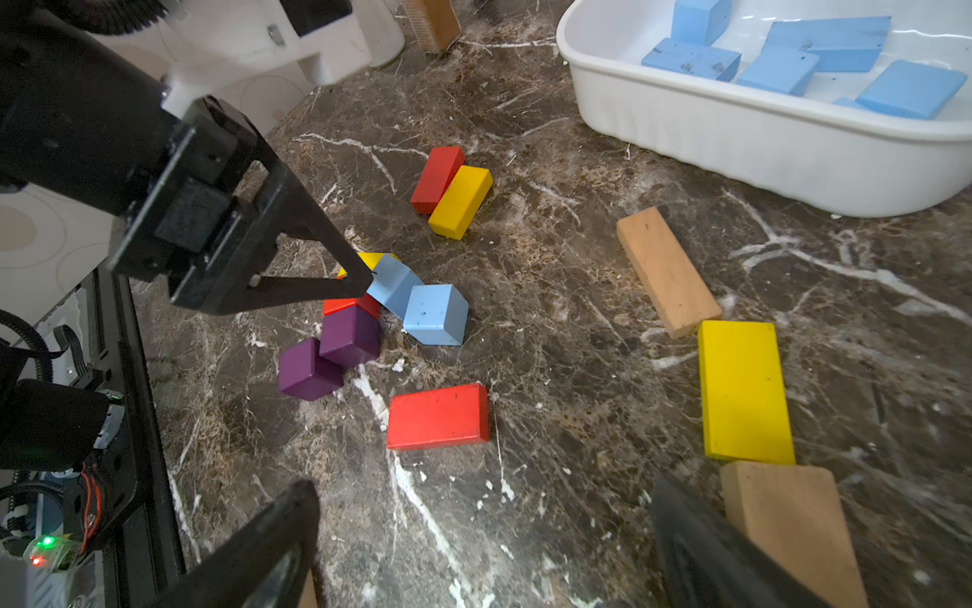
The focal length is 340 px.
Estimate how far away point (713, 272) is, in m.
0.20
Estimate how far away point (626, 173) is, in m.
0.25
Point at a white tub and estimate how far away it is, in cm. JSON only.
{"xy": [862, 163], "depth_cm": 15.2}
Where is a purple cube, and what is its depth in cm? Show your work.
Position in the image: (312, 378)
Edge pixels: (293, 346), (319, 397)
Span in the image = √((319 − 293)² + (397 − 346)²) = 57 px
Actual span ≈ 3.9 cm
Depth = focal length × actual span / span in the image = 340 × 3.9 / 57 = 23.3 cm
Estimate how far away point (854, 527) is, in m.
0.14
